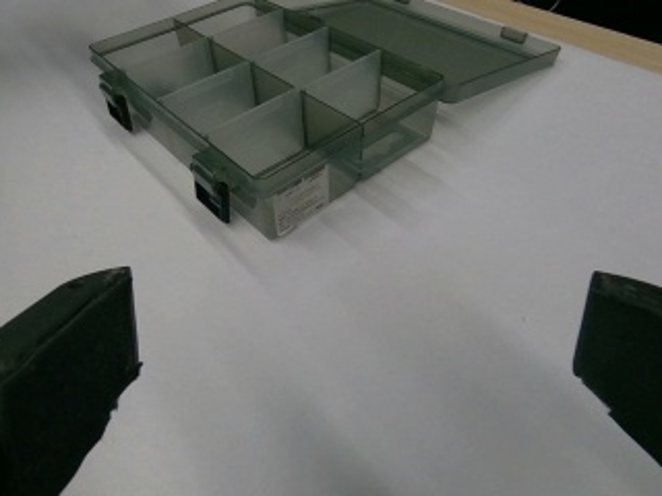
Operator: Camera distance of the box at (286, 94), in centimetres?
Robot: About 24.1 centimeters.
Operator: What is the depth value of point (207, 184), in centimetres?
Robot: About 22.3 centimeters.
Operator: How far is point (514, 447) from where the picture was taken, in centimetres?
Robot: About 16.4 centimeters.
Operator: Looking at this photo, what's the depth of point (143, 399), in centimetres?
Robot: About 17.6 centimeters.
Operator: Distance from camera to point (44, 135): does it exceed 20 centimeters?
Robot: Yes.
